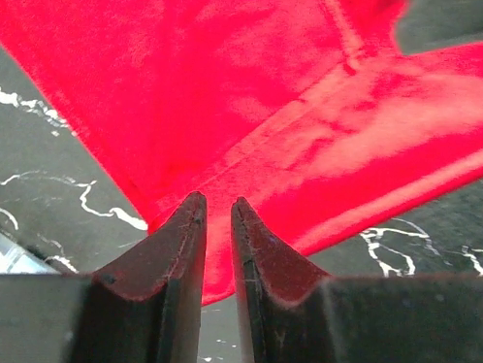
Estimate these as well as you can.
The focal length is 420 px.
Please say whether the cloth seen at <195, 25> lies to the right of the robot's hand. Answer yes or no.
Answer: No.
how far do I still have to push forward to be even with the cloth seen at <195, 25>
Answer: Approximately 10.0cm.
